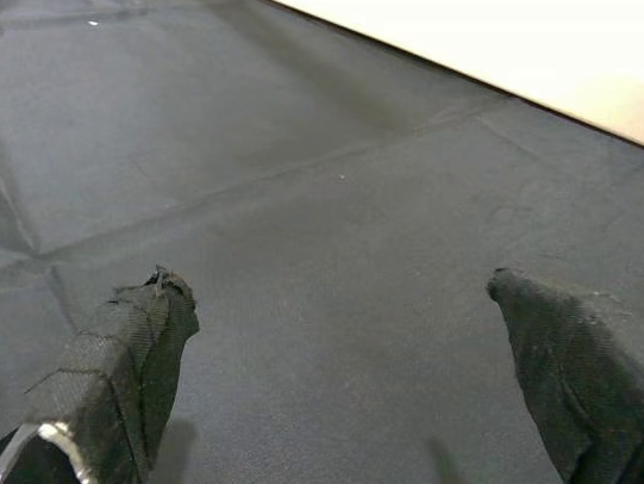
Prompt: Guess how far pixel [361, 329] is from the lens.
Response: ~177 millimeters

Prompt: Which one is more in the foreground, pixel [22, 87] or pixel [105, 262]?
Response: pixel [105, 262]

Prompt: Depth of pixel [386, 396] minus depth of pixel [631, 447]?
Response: ~96 millimeters

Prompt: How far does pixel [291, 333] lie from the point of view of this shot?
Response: ~170 millimeters

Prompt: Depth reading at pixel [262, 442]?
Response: ~142 millimeters

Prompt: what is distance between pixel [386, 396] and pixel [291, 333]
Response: ~39 millimeters

